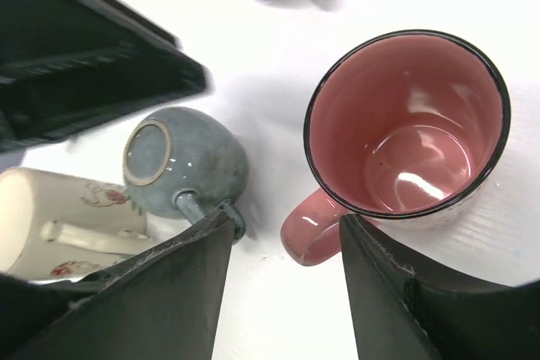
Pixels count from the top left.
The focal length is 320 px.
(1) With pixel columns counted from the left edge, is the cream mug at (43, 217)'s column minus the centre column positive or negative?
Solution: negative
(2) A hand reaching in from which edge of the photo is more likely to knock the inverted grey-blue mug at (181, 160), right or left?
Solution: left
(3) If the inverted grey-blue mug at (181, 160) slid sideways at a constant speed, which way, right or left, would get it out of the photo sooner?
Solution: left
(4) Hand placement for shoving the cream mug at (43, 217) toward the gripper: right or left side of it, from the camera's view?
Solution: left
